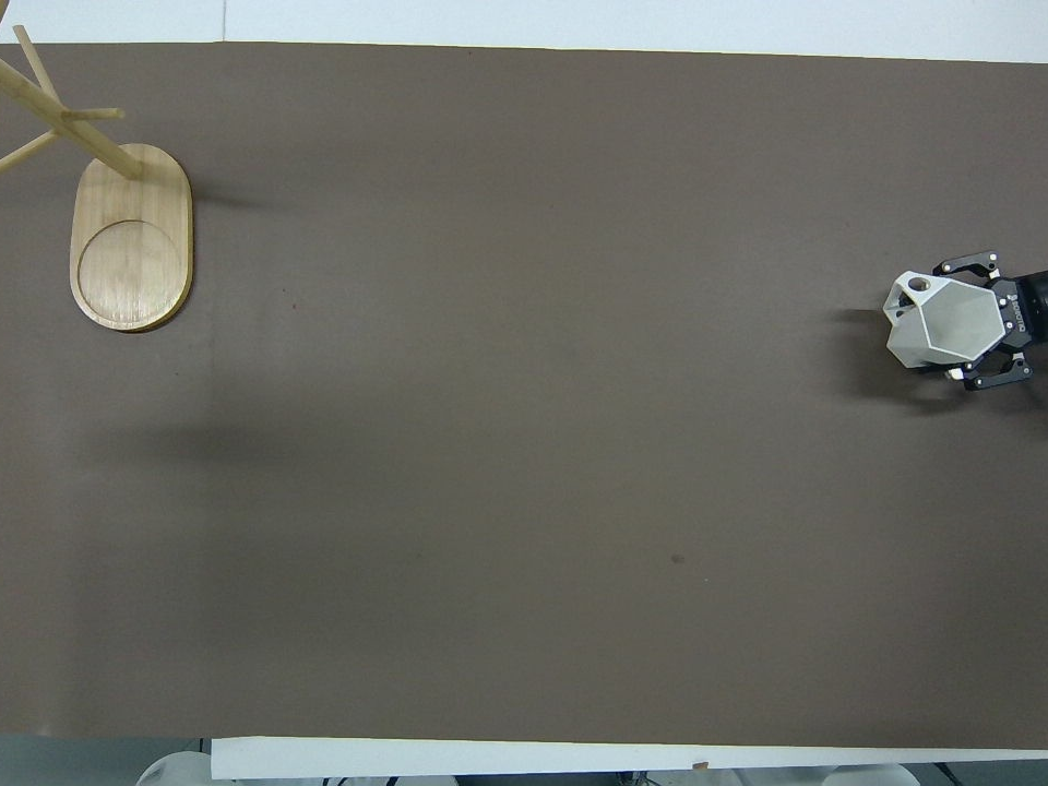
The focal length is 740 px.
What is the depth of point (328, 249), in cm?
87.0
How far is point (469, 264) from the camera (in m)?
0.868
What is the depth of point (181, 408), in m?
0.847
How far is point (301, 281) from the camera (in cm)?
86.7
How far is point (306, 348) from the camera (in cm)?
85.7
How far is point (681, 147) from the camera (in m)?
0.879
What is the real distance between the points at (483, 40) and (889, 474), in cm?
69.3
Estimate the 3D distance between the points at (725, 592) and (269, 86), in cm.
79.3
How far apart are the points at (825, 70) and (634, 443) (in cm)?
50.1
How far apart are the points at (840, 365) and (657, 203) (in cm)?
28.2
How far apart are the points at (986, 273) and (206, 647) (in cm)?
93.6
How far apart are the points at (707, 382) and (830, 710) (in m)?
0.386
